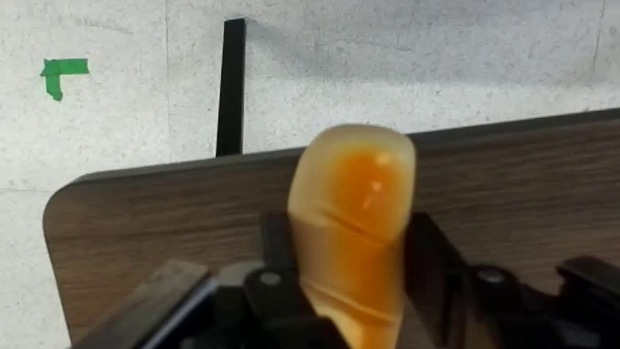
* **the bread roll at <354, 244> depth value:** 16.6 cm
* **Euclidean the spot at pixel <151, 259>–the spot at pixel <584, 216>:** 14.7 cm
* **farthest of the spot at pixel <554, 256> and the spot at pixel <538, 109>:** The spot at pixel <538, 109>
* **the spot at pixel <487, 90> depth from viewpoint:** 92.1 cm
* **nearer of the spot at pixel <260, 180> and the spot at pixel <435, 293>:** The spot at pixel <435, 293>
